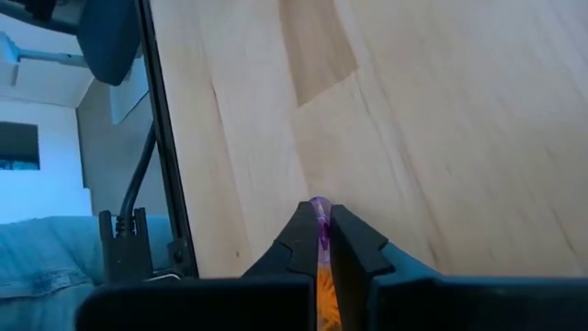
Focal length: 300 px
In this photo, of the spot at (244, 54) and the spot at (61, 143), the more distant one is the spot at (61, 143).
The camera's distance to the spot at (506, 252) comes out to 3.0 inches.
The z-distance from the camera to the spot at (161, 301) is 1.4 inches.
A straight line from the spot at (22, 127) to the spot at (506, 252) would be 140.5 inches long.
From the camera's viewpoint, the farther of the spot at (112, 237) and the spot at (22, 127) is the spot at (22, 127).
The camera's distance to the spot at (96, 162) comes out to 95.6 inches.
